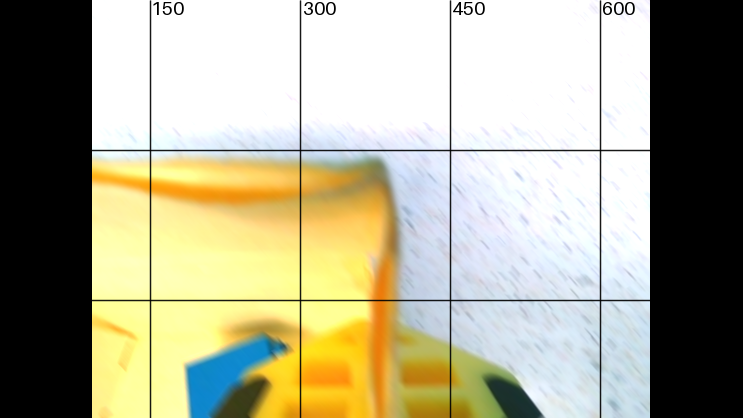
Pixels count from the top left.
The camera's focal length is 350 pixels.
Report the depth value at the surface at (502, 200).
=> 0.221 m
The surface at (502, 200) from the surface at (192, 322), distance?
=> 0.194 m
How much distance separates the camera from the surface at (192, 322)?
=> 0.181 m
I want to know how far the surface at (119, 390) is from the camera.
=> 0.180 m
